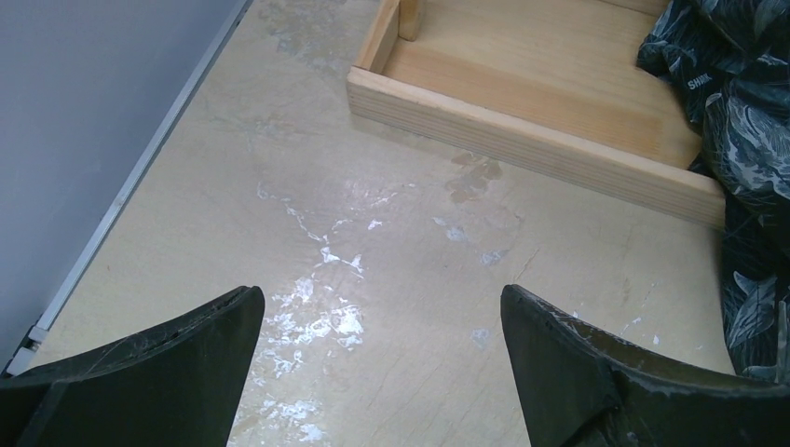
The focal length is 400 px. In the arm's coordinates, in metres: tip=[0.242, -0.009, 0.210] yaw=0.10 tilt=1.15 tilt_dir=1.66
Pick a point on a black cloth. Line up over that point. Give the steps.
Black cloth: at (715, 48)
Spot straight below the gripper: (383, 331)
Offset right in the picture ≈ 0.305 m
Offset up in the picture ≈ 0.252 m
Picture right, in the arm's axes = (cos(yaw), sin(yaw)) = (cos(0.10), sin(0.10)) = (0.995, 0.100)
Picture up, in the arm's axes = (-sin(yaw), cos(yaw)) = (-0.100, 0.995)
Move = offset right × picture right + offset up × picture up = 0.305 × (0.995, 0.100) + 0.252 × (-0.100, 0.995) = (0.278, 0.281) m
Target = tip + move = (0.242, -0.009) + (0.278, 0.281) = (0.520, 0.272) m
Distance to move = √(0.278² + 0.281²) = 0.395 m
Already lined up (within 0.02 m)? 0.395 ≥ 0.02, so no
